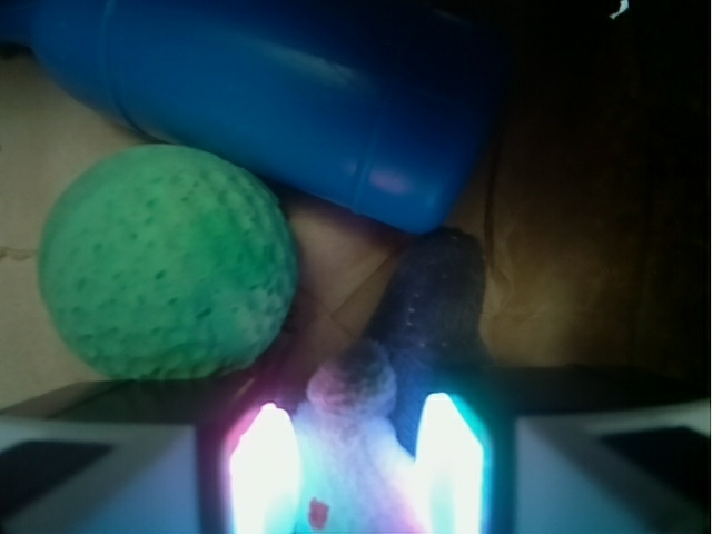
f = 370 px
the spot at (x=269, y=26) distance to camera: 6.0 centimeters.
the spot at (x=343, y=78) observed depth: 6.0 centimeters.
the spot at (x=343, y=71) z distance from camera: 6.0 centimeters.
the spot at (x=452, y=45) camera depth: 5.9 centimeters.
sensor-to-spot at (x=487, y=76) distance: 6.0 centimeters.
